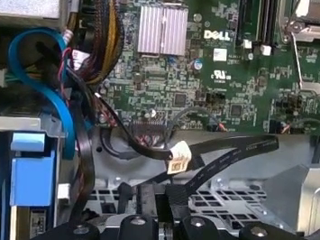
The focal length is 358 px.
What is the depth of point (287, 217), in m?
0.291
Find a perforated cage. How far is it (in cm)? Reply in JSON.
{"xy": [239, 207], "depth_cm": 32.2}
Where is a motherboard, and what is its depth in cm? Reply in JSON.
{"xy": [221, 95], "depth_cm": 33.5}
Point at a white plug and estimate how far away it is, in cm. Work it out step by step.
Position in the image: (178, 159)
Opposite edges: (177, 173), (182, 141)
Size in the image = sqrt((182 - 177)^2 + (173 - 141)^2) = 32 px
True size ≈ 2.1 cm
Distance = focal length * true size / size in the image = 358 * 2.1 / 32 = 23.5 cm
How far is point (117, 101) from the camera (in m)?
0.327
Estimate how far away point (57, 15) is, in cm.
17.0
